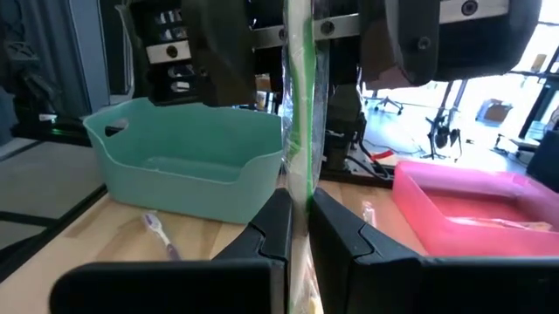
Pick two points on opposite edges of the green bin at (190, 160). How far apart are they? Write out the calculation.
Actual span ≈ 23.9 cm
Opposite edges: (93, 146), (278, 171)
Span in the image = √((278 − 93)² + (171 − 146)²) = 187 px
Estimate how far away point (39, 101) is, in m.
0.550
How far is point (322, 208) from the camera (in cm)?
8.6
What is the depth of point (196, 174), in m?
0.509
